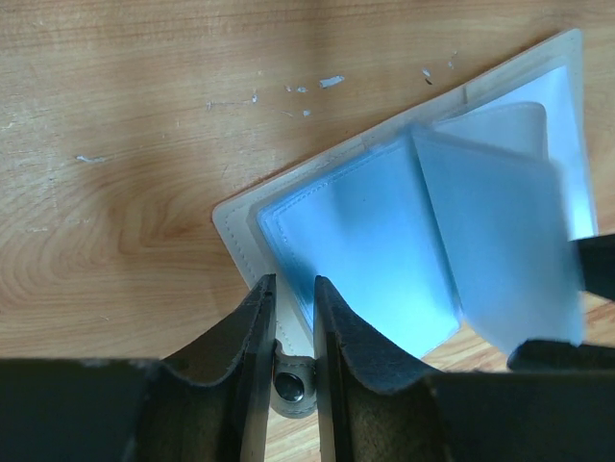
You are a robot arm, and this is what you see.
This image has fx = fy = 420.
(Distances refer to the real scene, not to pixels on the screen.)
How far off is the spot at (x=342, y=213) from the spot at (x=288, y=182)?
2.2 centimeters.
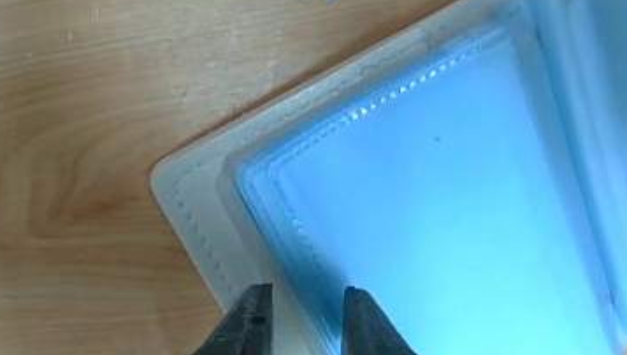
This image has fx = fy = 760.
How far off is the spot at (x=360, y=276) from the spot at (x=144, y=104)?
5.5 centimeters.
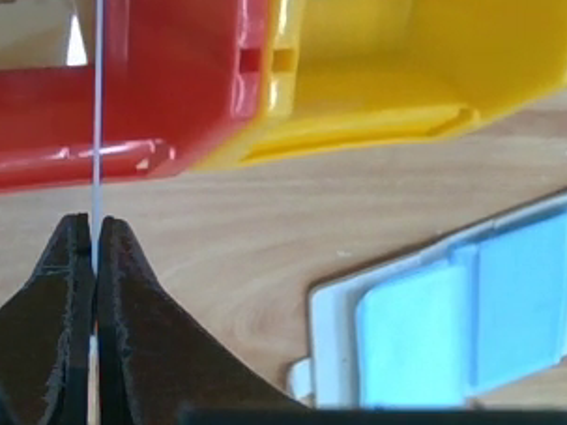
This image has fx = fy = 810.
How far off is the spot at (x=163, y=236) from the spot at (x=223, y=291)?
4.4 centimeters.
